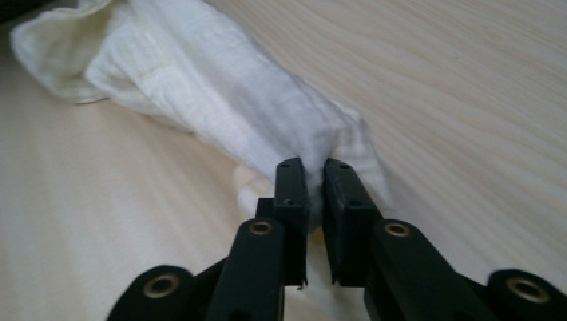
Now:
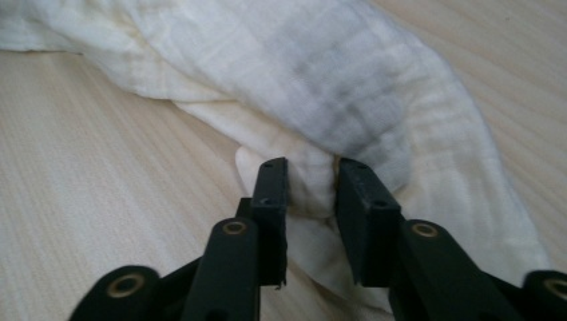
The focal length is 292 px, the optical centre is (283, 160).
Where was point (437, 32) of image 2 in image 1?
[402, 68]
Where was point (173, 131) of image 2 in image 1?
[197, 151]
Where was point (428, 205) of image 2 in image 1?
[391, 200]
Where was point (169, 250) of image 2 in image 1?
[193, 238]
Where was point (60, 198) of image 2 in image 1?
[115, 202]
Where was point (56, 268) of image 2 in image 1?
[112, 252]
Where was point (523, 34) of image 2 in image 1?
[471, 65]
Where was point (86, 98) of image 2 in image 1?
[133, 130]
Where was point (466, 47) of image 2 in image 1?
[424, 78]
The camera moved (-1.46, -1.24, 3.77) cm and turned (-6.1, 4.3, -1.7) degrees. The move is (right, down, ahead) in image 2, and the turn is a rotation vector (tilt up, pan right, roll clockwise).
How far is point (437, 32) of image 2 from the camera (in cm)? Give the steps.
In image 1: (402, 68)
Lens distortion: small
Corrected for the turn = (402, 68) rotated by (6.1, -4.3, 1.7) degrees = (384, 39)
Disparity in x = 384 − 437 = -53 px
Pixels from centre = 384 − 283 = 101 px
Depth = (focal length × move right − pixels from centre × move ahead) / disparity = (292 × (-1.46) − 101 × 3.77) / (-53) = (-426.32 − 380.77) / (-53) = -807.09 / (-53) = 15.2 cm
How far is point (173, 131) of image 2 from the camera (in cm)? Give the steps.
In image 1: (197, 151)
Lens distortion: small
Corrected for the turn = (197, 151) rotated by (6.1, -4.3, 1.7) degrees = (172, 116)
Disparity in y = 116 − 131 = -15 px
Pixels from centre = 116 − 160 = -44 px
Depth = (focal length × move down − pixels from centre × move ahead) / disparity = (292 × (-1.24) − (-44) × 3.77) / (-15) = (-362.08 − (-165.88)) / (-15) = -196.2 / (-15) = 13.1 cm
